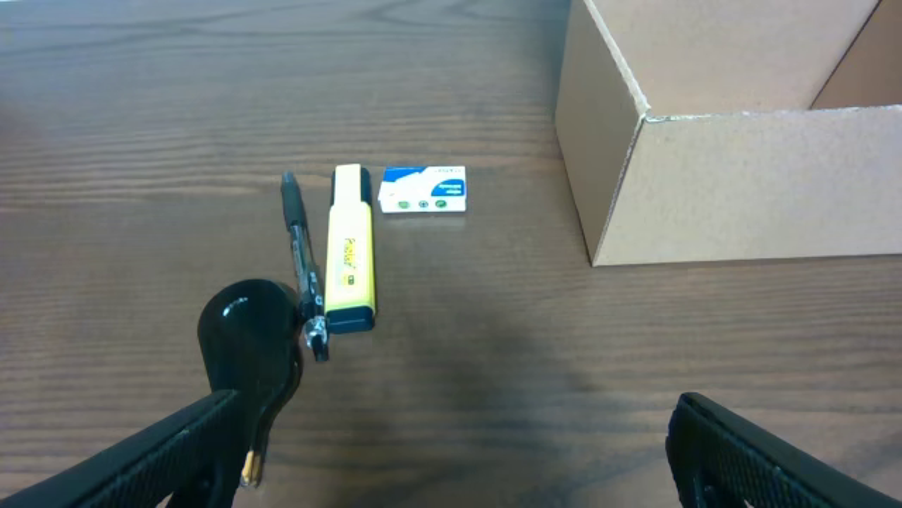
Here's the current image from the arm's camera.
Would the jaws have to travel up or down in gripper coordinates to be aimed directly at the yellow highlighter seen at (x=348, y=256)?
down
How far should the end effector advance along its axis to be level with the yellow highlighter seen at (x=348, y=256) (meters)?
0.152
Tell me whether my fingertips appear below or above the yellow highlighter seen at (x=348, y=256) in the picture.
below
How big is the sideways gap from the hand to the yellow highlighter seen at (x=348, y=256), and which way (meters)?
0.057 to the left
